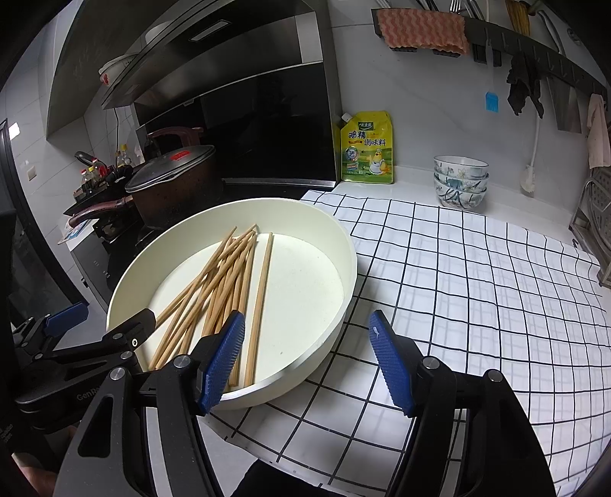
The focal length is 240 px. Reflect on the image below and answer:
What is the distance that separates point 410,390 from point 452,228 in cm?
36.6

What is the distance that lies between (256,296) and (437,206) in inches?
13.65

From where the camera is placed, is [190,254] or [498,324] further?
[190,254]

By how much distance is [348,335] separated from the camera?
0.24 metres

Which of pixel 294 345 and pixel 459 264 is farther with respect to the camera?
pixel 459 264

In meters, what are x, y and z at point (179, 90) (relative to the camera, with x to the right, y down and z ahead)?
(-0.402, -0.537, 0.511)

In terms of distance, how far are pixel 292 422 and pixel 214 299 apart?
0.16 m

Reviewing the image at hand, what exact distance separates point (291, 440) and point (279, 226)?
27.7 centimetres

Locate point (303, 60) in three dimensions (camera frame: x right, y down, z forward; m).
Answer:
(-0.008, -0.417, 0.359)

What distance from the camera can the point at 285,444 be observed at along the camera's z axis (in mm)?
152

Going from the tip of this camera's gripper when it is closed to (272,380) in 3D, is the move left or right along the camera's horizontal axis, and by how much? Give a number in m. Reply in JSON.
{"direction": "left", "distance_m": 0.022}

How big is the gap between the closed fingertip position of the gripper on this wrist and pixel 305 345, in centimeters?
9.2

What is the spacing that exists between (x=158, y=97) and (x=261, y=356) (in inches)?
35.47

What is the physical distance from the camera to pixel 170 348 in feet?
0.68

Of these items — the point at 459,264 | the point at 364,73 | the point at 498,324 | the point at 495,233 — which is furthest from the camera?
the point at 364,73

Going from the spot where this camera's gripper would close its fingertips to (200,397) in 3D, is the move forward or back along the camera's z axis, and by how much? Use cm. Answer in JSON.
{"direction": "back", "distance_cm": 6.8}

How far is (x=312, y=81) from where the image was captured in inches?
15.17

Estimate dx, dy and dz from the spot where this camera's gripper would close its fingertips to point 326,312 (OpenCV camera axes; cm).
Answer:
(1.9, 1.7, 10.8)

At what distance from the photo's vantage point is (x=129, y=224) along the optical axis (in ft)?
1.90

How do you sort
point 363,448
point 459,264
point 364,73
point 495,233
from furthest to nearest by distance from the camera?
point 364,73
point 495,233
point 459,264
point 363,448

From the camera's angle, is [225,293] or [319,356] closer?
[319,356]

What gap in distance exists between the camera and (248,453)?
14.6 centimetres

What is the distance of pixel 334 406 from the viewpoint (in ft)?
0.59

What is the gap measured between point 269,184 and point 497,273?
1.817 ft

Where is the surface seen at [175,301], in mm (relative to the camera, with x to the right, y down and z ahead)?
(-165, 51, 258)

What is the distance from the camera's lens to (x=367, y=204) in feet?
1.37

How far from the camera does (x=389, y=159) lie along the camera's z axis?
0.48 metres
